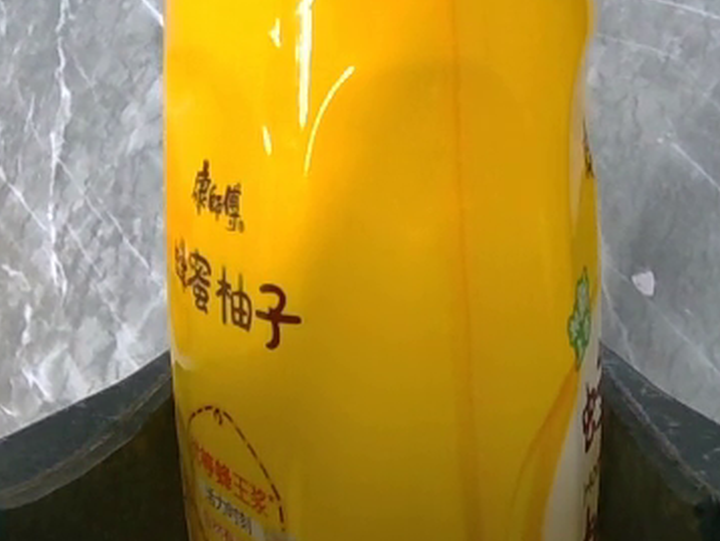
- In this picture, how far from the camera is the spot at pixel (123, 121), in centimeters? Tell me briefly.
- The spot at pixel (123, 121) appears at a camera distance of 38.2 centimeters.
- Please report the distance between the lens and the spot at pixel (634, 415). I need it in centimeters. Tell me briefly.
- The spot at pixel (634, 415) lies at roughly 10.0 centimeters from the camera.
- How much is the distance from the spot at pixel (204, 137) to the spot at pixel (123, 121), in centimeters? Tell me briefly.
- distance from the spot at pixel (204, 137) to the spot at pixel (123, 121) is roughly 32.1 centimeters
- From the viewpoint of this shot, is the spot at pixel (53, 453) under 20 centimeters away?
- Yes.
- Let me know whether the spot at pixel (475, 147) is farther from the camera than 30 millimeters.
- Yes.
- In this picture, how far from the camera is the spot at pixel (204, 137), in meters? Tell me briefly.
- From where the picture was taken, the spot at pixel (204, 137) is about 0.080 meters away.
